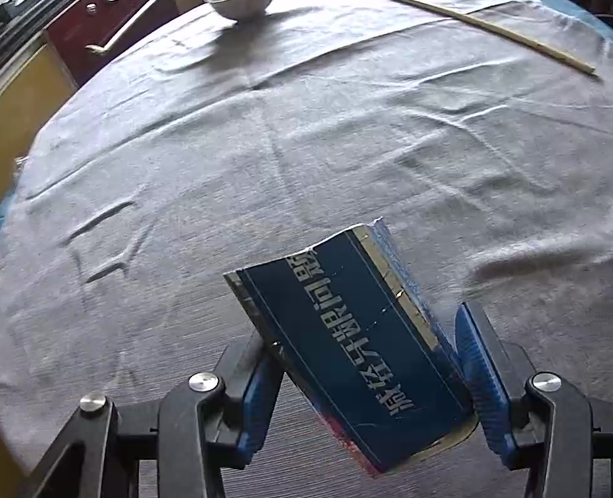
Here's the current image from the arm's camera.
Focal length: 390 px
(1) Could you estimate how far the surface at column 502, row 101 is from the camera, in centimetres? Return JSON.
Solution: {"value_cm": 28.5}
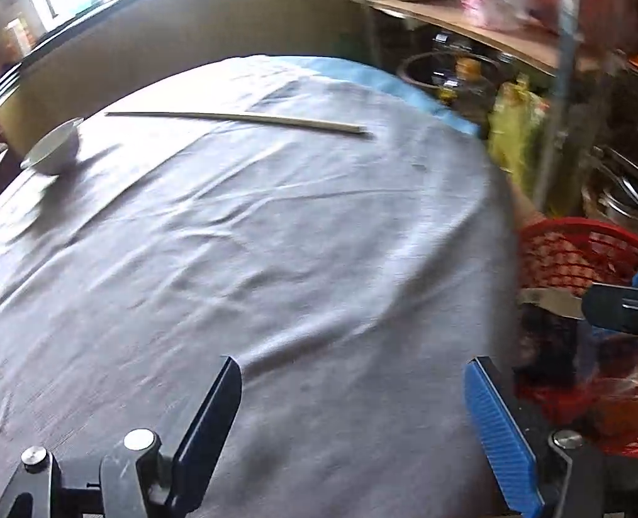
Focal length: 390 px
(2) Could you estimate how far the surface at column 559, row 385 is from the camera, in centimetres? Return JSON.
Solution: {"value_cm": 27.7}
